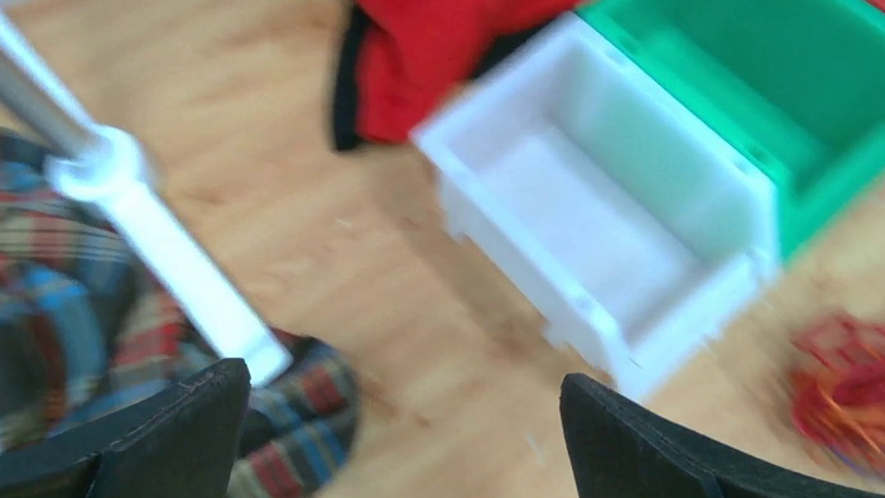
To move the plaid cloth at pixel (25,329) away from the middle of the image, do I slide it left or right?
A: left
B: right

A: left

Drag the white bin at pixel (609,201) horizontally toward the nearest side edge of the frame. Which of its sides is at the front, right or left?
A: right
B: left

A: right

